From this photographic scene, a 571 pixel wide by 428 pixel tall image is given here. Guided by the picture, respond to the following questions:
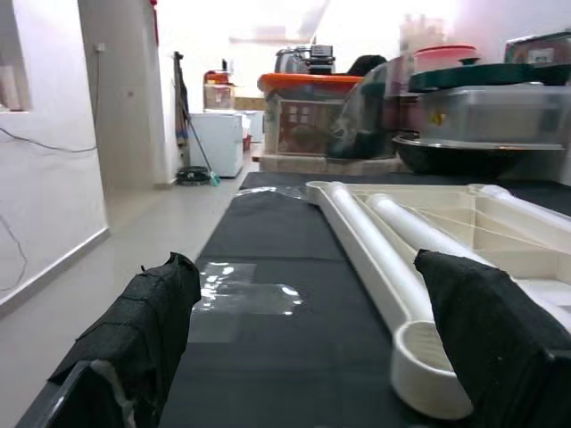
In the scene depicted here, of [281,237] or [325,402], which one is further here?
[281,237]

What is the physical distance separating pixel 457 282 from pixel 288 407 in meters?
0.18

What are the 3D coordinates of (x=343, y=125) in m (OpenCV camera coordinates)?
(0.180, -0.305, 1.247)

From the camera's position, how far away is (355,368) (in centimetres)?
26.3

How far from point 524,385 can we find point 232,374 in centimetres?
22.2

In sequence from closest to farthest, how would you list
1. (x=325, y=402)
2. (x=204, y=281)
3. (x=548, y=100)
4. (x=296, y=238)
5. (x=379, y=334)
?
(x=325, y=402) → (x=379, y=334) → (x=204, y=281) → (x=296, y=238) → (x=548, y=100)

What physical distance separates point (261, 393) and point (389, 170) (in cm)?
114.0

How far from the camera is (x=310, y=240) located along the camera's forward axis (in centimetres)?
50.8

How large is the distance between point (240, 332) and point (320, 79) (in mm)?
1077

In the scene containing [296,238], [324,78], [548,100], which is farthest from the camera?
[324,78]

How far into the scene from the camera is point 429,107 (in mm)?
1048

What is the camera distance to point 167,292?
0.08m

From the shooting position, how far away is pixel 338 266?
0.43 metres

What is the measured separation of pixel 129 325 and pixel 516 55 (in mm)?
1278

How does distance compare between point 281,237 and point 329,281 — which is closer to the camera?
point 329,281

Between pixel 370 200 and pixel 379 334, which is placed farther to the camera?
pixel 370 200

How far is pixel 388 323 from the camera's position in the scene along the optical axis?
0.32m

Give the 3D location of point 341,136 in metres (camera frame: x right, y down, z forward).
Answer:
(0.175, -0.267, 1.255)

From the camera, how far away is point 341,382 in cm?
25.1

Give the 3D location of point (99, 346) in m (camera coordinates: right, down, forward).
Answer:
(-0.033, 0.023, 0.064)

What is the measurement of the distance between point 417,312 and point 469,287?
0.23 metres

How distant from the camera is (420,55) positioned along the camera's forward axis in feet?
4.33

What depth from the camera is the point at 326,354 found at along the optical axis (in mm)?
278
